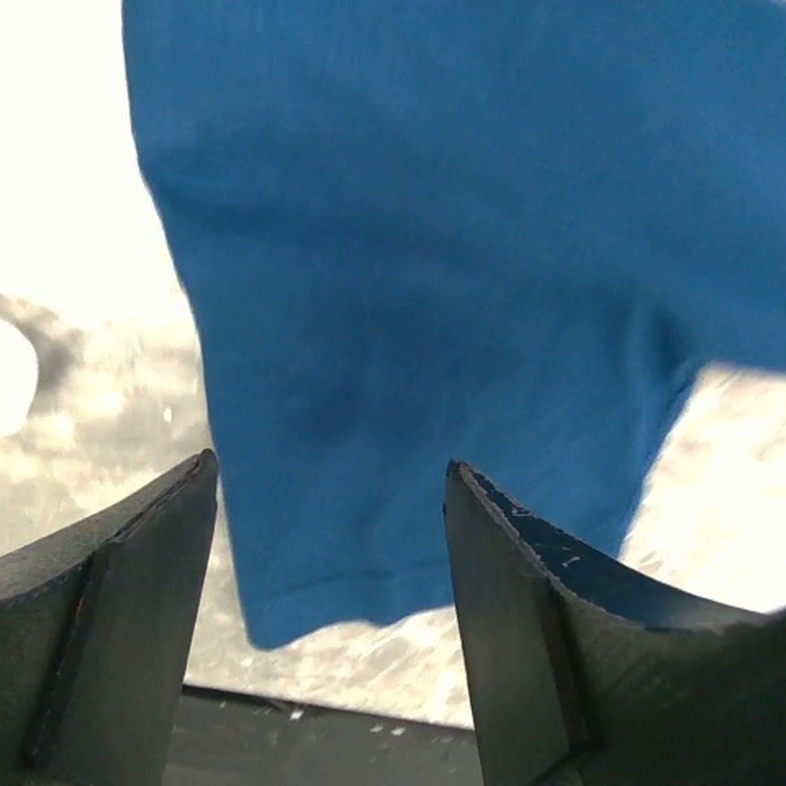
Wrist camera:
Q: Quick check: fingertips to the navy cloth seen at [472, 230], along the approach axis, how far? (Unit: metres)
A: Looks like 0.096 metres.
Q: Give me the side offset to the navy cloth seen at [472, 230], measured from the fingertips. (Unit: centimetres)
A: Looks like 4.3 centimetres right.
